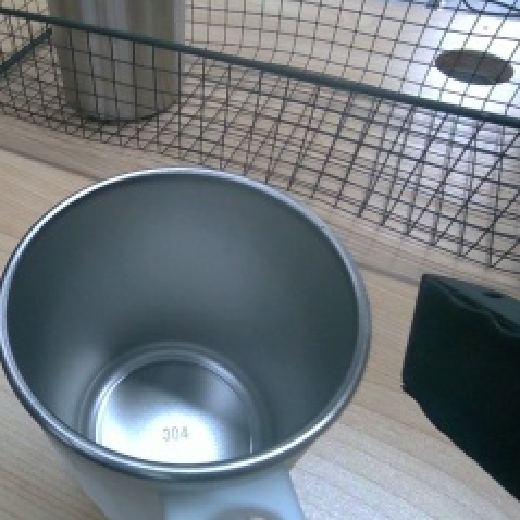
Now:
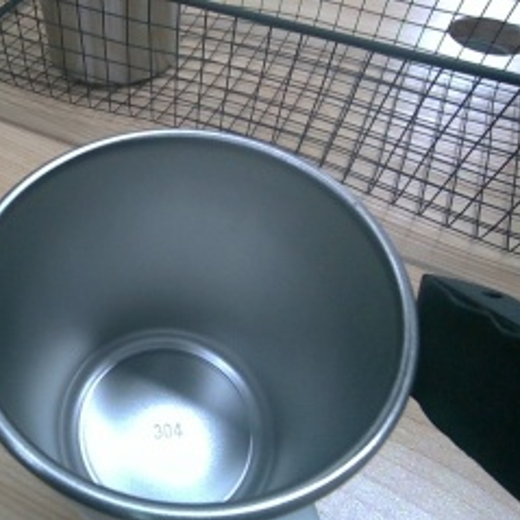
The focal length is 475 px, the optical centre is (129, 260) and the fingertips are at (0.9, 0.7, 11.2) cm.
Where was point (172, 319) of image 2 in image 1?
[179, 333]
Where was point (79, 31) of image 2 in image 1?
[91, 75]
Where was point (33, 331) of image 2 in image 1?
[58, 344]
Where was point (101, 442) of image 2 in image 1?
[115, 442]
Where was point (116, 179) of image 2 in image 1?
[125, 210]
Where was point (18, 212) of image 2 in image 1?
[44, 238]
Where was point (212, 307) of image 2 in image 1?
[214, 322]
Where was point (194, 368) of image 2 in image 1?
[199, 377]
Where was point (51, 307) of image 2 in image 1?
[70, 320]
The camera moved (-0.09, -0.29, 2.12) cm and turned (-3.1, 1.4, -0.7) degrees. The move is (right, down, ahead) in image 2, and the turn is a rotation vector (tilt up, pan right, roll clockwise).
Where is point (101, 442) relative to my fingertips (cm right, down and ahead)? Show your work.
Match in image 1: (115, 442)
Lens distortion: small
Corrected for the turn = (115, 442) rotated by (3.1, -1.4, 0.7) degrees = (102, 413)
Parallax in y = 413 - 442 = -29 px
Pixels from centre = 413 - 260 = 153 px
Depth = (focal length * move down - pixels from centre * move ahead) / parallax = (475 * (-0.29) - 153 * 2.12) / (-29) = (-137.75 - 324.36) / (-29) = -462.11 / (-29) = 15.9 cm
Right of the camera = (x - centre x) * depth / focal length = (101 - 129) * 15.9 / 475 = -0.9 cm
Down from the camera = (y - centre y) * depth / focal length = (442 - 260) * 15.9 / 475 = 6.1 cm
From the fingertips = (right, down, depth) - fingertips = (-0.9, 6.1, 15.9) - (0.9, 0.7, 11.2) = (-1.8, 5.4, 4.7) cm
Between the fingers? no
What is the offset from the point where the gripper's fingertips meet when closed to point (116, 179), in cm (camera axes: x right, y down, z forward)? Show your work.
Match in image 1: (125, 210)
Lens distortion: small
Corrected for the turn = (125, 210) rotated by (3.1, -1.4, 0.7) degrees = (114, 184)
Parallax in y = 184 - 179 = 5 px, too small to triangulate
Depth by eye ~ 12.3 cm
Right of the camera = (x - centre x) * depth / focal length = (116 - 129) * 12.3 / 475 = -0.3 cm
Down from the camera = (y - centre y) * depth / focal length = (179 - 260) * 12.3 / 475 = -2.1 cm
From the fingertips = (right, down, depth) - fingertips = (-0.3, -2.1, 12.3) - (0.9, 0.7, 11.2) = (-1.2, -2.8, 1.1) cm
Between the fingers? no
